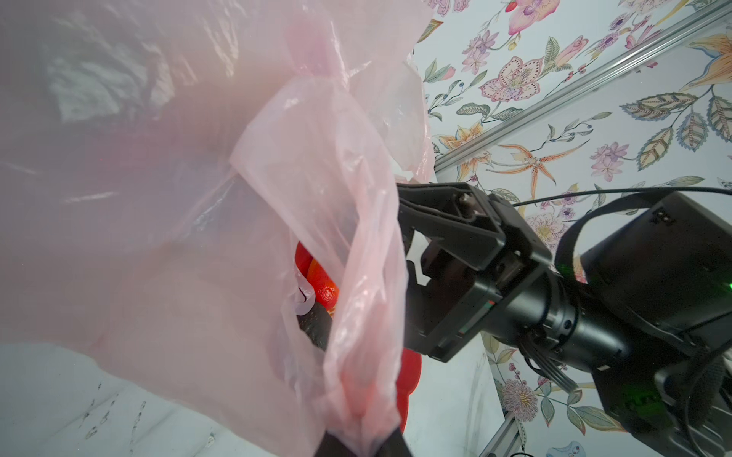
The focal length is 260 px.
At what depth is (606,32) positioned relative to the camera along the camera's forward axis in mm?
605

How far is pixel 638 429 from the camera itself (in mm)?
159

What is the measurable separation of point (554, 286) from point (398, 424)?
0.144 meters

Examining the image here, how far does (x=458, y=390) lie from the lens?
0.519 metres

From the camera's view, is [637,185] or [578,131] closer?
[637,185]

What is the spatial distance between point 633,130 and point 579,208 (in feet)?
0.688

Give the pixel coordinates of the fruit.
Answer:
(322, 286)

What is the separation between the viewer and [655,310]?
13.5 cm

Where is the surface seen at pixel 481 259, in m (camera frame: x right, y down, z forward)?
(0.062, 0.018, 0.133)

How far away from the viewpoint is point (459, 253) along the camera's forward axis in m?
0.134

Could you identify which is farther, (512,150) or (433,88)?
(512,150)

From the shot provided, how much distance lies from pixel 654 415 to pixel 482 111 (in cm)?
77.7

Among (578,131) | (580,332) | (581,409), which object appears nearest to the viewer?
(580,332)

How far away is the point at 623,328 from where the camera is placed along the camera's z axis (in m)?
0.163

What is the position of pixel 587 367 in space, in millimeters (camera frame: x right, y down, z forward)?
(148, 89, 168)

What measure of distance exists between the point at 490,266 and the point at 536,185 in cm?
76.9

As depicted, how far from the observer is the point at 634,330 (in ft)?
0.533

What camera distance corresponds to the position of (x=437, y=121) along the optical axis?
795 mm

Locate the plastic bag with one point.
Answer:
(158, 198)
